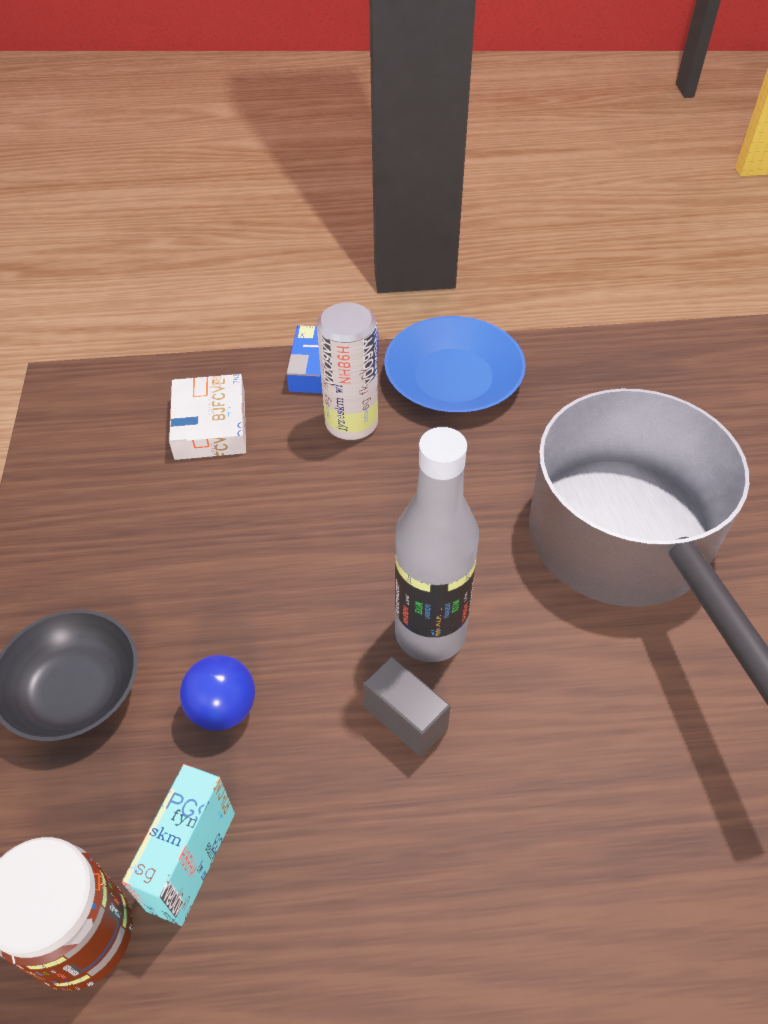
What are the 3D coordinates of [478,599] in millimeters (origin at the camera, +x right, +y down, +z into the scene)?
(81, 75, 760)

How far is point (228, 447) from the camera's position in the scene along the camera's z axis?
855 mm

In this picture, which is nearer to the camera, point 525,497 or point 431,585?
point 431,585

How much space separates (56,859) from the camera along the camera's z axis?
0.53 m

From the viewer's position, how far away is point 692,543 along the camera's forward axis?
67.9 cm

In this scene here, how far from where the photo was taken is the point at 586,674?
2.346ft

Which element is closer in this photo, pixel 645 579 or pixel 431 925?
pixel 431 925

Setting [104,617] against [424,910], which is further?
[104,617]

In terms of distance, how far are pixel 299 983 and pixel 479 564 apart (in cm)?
36.0

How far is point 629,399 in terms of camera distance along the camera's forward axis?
0.79 meters

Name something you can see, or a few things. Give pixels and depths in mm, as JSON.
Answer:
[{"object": "box", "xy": [207, 417], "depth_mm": 858}, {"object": "block", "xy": [406, 706], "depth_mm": 651}]

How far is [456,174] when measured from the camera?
1.92 meters

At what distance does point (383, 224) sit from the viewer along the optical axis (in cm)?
200.4

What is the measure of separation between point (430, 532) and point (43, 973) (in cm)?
36.0

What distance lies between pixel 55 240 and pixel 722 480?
203.6 cm

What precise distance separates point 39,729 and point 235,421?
0.33m

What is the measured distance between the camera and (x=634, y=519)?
0.81 meters

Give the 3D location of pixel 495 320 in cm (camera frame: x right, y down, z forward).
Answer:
(26.4, -45.4, 209.4)
